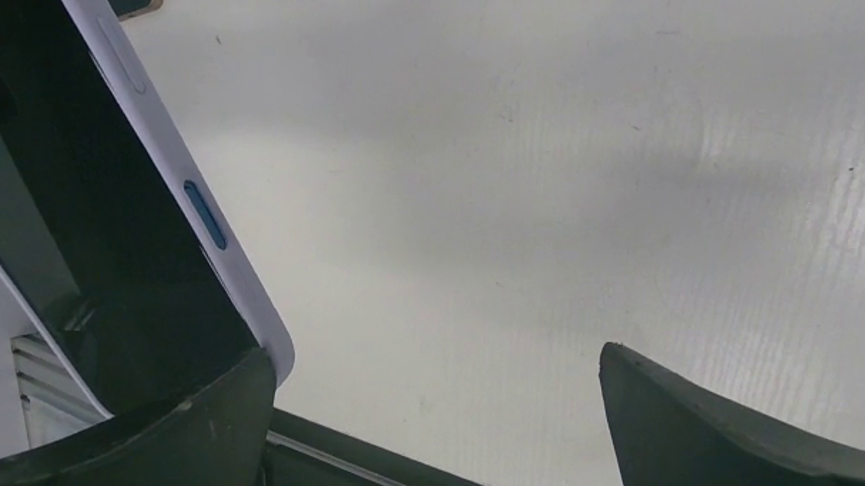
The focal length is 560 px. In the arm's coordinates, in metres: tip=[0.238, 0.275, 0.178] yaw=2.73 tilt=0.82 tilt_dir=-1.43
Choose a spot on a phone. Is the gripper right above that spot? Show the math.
Phone: pixel (110, 241)
Going straight down, the gripper lands at: (595, 267)
Offset right in the picture ≈ -0.081 m
Offset up in the picture ≈ 0.031 m
Picture right, in the arm's axes = (cos(yaw), sin(yaw)) = (cos(2.73), sin(2.73)) = (-0.916, 0.400)
Picture up, in the arm's axes = (-sin(yaw), cos(yaw)) = (-0.400, -0.916)
Move = offset right × picture right + offset up × picture up = -0.081 × (-0.916, 0.400) + 0.031 × (-0.400, -0.916) = (0.062, -0.061) m
Target = tip + move = (0.238, 0.275) + (0.062, -0.061) = (0.300, 0.214) m
Distance to move = √(0.062² + (-0.061)²) = 0.087 m
Lined up (within 0.02 m)? 0.087 ≥ 0.02, so no
